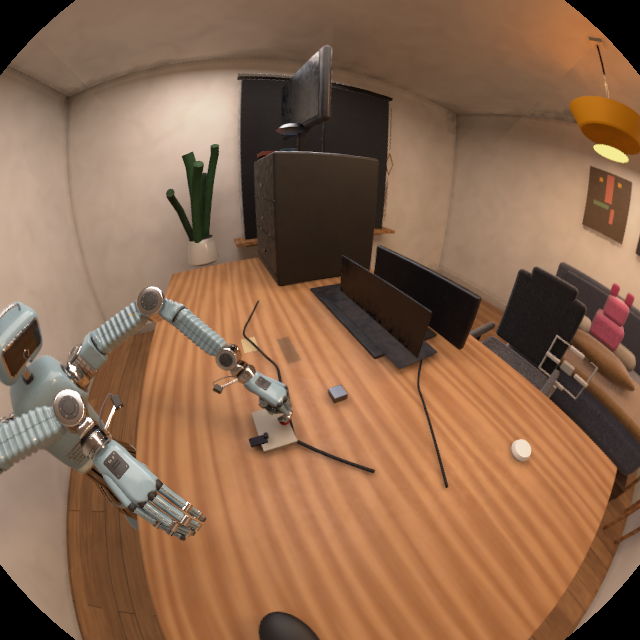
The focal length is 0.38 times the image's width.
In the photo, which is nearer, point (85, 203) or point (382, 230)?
point (85, 203)

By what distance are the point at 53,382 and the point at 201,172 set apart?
1.843 metres

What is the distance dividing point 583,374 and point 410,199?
311.5cm

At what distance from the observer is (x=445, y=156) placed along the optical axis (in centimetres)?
293.4

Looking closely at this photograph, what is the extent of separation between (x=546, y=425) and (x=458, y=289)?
2.440ft

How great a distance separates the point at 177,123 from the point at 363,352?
2.675 metres

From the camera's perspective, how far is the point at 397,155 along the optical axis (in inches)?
105.16

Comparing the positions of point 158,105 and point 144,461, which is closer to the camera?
point 144,461

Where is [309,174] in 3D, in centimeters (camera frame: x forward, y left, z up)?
(131.0, 6.5, 89.6)

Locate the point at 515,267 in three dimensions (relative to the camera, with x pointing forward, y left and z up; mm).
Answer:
(2671, -2842, 763)

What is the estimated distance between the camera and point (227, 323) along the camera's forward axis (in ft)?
4.124

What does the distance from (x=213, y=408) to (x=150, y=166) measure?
2.426 m

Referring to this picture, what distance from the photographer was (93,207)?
5.041ft

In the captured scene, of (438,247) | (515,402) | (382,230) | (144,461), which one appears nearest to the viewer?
(144,461)

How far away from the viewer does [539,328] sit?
3.680ft

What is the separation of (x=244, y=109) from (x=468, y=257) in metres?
3.810

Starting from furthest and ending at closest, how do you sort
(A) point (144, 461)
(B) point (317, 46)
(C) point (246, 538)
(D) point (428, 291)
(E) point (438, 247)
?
(E) point (438, 247), (B) point (317, 46), (D) point (428, 291), (A) point (144, 461), (C) point (246, 538)

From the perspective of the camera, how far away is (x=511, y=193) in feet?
7.738

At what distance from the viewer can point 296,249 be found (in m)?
1.544

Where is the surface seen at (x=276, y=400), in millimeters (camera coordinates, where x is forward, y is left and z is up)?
(644, 121, -224)

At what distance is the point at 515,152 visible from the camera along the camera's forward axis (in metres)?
2.016

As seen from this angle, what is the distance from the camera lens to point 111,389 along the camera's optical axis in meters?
1.616

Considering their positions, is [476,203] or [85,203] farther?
[476,203]
